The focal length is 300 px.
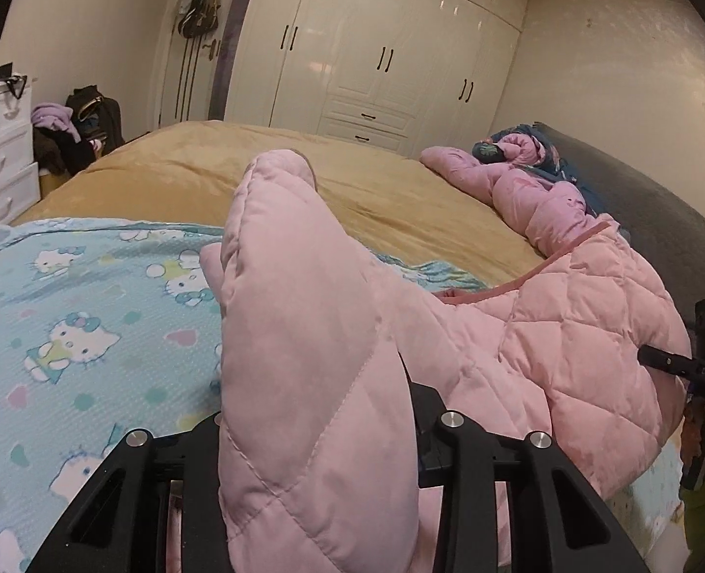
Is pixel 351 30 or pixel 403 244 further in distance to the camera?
pixel 351 30

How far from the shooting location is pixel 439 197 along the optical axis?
1101 millimetres

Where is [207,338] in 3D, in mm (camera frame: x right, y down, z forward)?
(-158, 57, 302)

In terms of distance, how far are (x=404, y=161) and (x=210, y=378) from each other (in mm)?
1533

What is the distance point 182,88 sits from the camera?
6.792 feet

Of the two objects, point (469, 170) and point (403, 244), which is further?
point (469, 170)

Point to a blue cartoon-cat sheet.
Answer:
[68,320]

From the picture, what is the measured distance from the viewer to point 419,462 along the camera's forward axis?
6.9cm

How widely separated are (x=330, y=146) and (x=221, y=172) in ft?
2.450

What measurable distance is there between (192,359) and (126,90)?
2.873m

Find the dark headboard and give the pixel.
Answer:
(657, 207)

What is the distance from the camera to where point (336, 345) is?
0.258 feet

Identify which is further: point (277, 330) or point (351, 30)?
point (351, 30)

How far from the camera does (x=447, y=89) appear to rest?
2.170 metres

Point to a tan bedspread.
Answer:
[240,168]

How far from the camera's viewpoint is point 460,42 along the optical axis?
6.190ft

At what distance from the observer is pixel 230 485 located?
0.053m

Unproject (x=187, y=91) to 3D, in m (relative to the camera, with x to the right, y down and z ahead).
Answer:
(-1.508, -1.828, 2.078)

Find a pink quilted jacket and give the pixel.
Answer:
(584, 330)

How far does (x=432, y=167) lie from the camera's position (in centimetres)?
154.0

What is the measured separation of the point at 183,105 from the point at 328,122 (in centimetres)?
144.5
